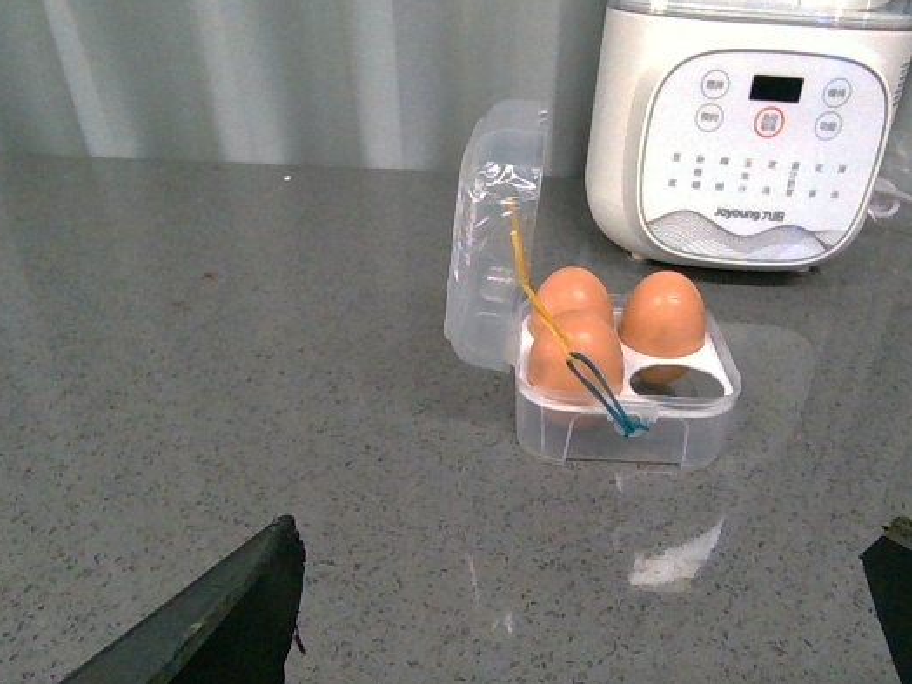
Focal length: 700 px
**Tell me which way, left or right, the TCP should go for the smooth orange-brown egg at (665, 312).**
Right

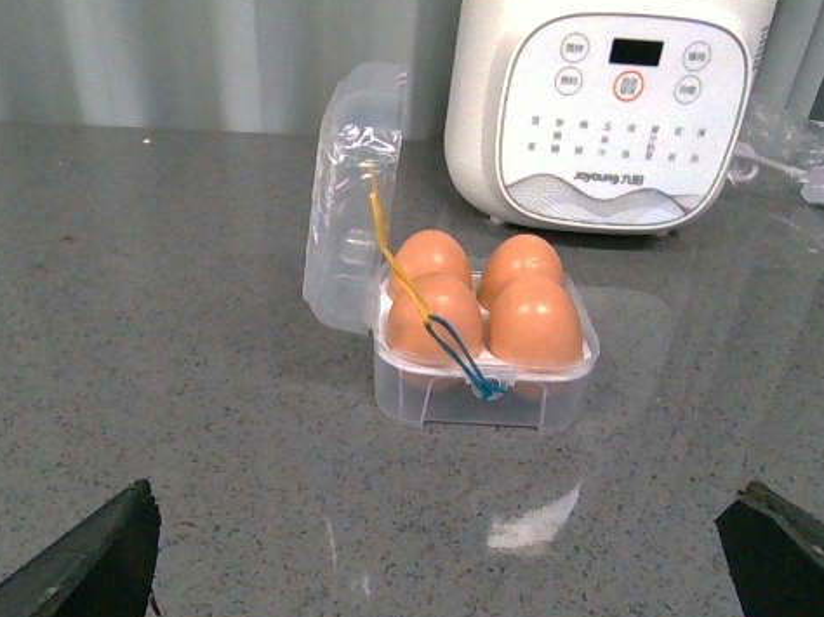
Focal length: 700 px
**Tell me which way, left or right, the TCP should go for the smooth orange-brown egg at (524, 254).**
Right

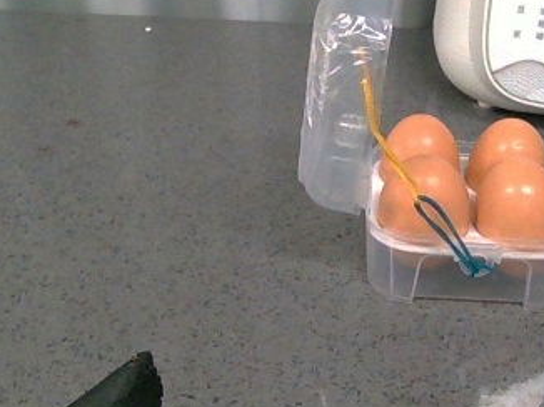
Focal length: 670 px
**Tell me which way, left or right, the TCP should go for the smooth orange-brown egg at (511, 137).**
Right

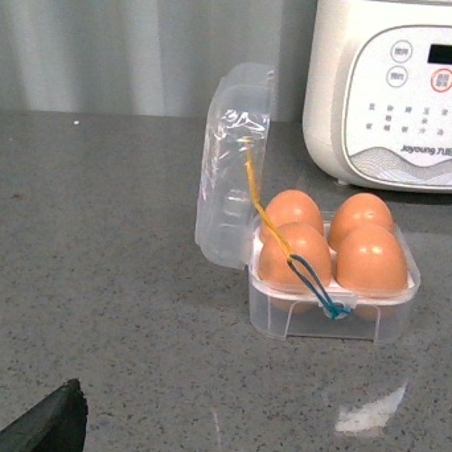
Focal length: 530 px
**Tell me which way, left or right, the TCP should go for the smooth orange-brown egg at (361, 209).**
Right

